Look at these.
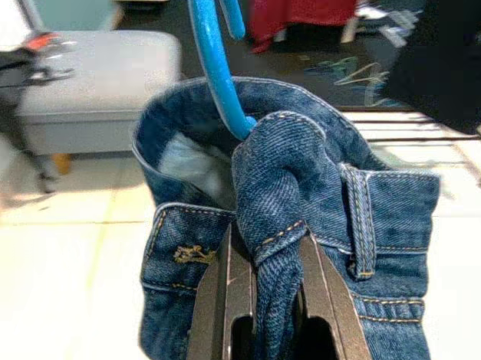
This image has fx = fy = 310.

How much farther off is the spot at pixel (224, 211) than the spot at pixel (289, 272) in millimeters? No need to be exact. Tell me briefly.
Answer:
Something like 46 millimetres.
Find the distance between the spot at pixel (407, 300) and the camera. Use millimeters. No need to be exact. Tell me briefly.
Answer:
The camera is 119 millimetres from the spot at pixel (407, 300).
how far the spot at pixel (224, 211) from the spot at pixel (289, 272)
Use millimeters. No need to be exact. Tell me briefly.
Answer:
roughly 50 millimetres
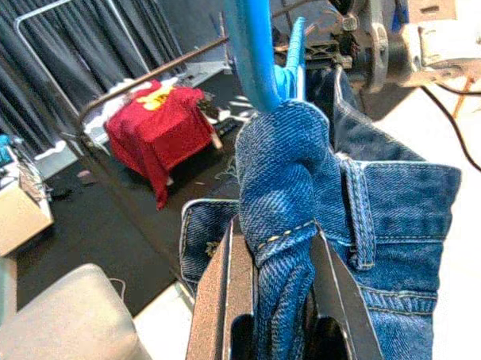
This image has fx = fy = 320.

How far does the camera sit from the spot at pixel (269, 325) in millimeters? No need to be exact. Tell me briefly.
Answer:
About 69 millimetres.
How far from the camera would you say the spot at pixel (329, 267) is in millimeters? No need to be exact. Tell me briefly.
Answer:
Maybe 74 millimetres.
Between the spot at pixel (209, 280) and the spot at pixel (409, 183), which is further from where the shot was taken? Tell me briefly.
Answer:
Farther: the spot at pixel (409, 183)
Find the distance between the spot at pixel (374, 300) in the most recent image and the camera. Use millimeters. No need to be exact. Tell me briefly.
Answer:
About 115 millimetres from the camera.
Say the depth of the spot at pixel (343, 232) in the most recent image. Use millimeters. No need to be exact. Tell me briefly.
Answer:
115 millimetres from the camera.
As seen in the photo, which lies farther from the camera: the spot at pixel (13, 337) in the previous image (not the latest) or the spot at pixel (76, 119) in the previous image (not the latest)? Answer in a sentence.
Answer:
The more distant is the spot at pixel (76, 119) in the previous image (not the latest).
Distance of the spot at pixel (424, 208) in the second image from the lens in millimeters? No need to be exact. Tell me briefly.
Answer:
It's roughly 128 millimetres from the lens.
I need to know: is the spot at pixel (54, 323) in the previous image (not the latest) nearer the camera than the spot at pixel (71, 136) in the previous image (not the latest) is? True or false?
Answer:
True.
